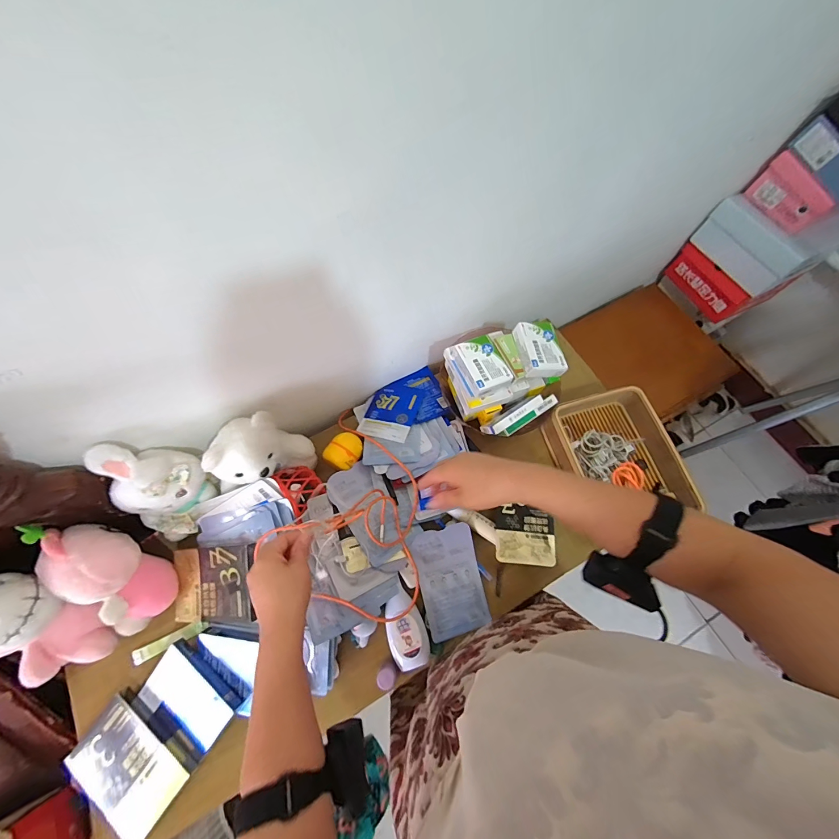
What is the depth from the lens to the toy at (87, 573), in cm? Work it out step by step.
Edge pixels: (18, 526), (163, 612)
True size parallel to the image plane ≈ 27.0 cm
Size in the image = √((163 - 18)² + (612 - 526)²) = 169 px
Focal length ≈ 360 px
Distance = focal length × true size / size in the image = 360 × 27.0 / 169 = 57.5 cm
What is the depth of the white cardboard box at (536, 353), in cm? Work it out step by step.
Edge pixels: (530, 322), (548, 378)
True size parallel to the image plane ≈ 10.9 cm
Size in the image = √((548 - 530)² + (378 - 322)²) = 59 px
Distance = focal length × true size / size in the image = 360 × 10.9 / 59 = 66.5 cm
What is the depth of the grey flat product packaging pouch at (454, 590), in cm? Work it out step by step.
Edge pixels: (436, 530), (462, 636)
True size parallel to the image plane ≈ 20.5 cm
Size in the image = √((462 - 436)² + (636 - 530)²) = 109 px
Distance = focal length × true size / size in the image = 360 × 20.5 / 109 = 67.7 cm
